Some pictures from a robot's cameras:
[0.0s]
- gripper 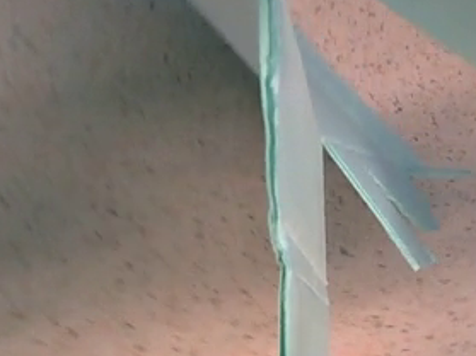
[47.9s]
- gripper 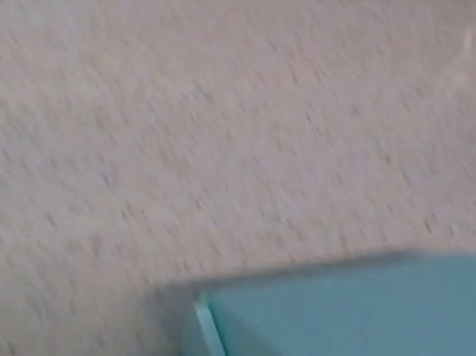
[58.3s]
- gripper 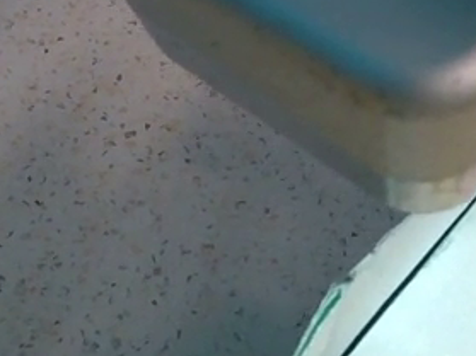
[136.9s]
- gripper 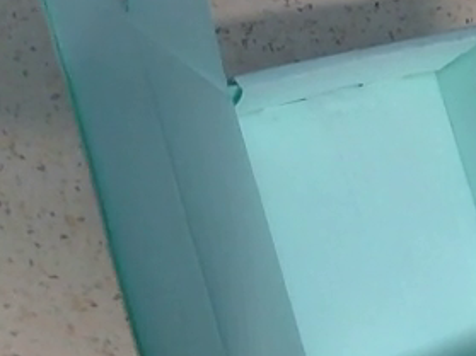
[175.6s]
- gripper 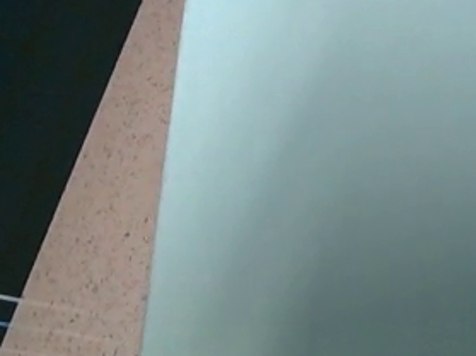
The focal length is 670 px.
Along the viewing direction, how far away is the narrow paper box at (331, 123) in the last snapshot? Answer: ~0.070 metres
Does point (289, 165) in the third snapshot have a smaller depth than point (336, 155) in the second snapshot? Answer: yes
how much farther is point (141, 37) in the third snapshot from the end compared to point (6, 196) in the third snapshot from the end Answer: ~0.046 metres
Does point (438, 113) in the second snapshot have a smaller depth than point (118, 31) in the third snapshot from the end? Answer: no
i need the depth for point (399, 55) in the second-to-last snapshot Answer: ~0.247 metres
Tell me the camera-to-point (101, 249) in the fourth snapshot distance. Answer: ~0.252 metres
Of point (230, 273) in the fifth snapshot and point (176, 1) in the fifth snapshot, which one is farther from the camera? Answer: point (176, 1) in the fifth snapshot
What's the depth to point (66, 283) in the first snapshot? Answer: ~0.279 metres
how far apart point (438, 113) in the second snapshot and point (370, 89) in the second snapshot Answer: ~0.054 metres
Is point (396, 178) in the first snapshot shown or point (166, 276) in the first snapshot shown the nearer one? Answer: point (166, 276) in the first snapshot shown
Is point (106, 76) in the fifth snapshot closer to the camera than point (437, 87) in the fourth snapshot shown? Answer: no
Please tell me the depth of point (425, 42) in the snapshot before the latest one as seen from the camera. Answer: ~0.245 metres
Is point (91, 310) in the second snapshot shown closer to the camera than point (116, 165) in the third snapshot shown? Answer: no
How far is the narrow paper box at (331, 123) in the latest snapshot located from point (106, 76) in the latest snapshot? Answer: ~0.386 metres
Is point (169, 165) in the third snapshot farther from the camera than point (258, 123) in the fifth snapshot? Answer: yes
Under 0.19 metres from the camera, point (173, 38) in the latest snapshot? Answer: no
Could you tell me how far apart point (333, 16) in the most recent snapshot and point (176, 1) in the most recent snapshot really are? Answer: ~0.338 metres
